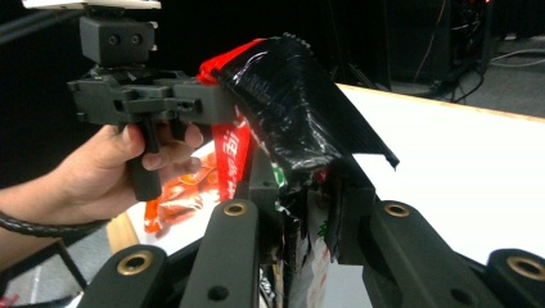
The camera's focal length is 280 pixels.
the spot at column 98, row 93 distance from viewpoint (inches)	7.3
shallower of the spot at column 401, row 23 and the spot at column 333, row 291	spot at column 333, row 291
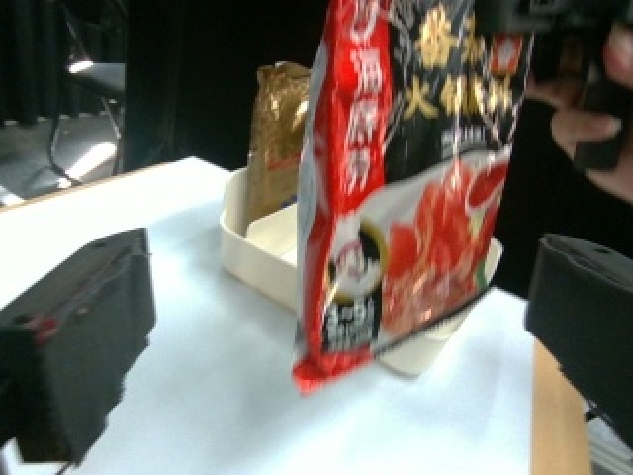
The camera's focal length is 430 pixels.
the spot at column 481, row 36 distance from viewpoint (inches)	8.1
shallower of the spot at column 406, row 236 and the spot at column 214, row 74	spot at column 406, row 236
